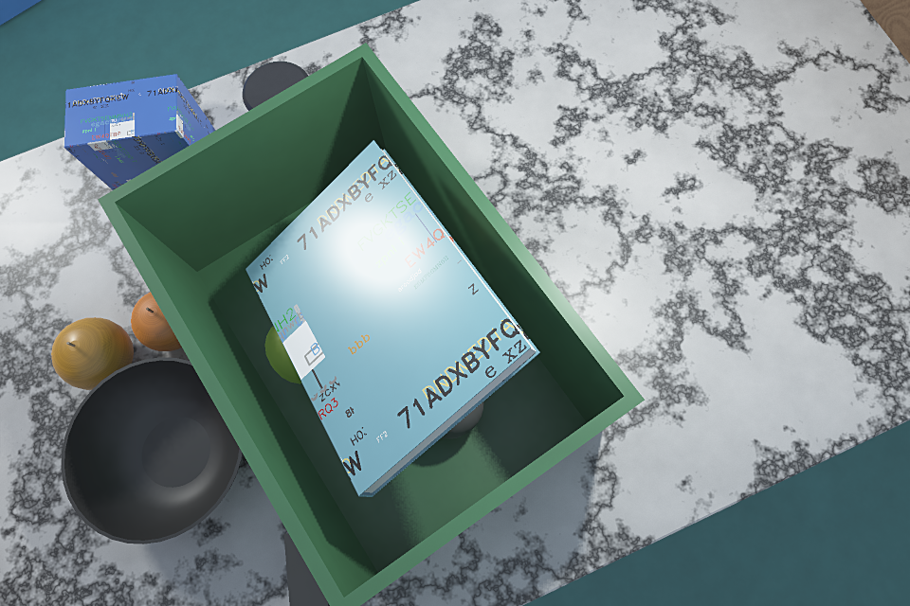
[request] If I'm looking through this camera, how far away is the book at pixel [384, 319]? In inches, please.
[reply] about 20.1 inches
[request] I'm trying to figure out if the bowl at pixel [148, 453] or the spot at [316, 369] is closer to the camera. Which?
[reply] the spot at [316, 369]
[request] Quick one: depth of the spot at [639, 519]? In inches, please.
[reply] about 24.4 inches
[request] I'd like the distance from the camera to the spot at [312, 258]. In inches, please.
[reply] about 22.2 inches
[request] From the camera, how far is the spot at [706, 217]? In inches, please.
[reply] about 27.8 inches
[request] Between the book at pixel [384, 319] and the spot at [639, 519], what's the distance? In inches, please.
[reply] about 12.3 inches
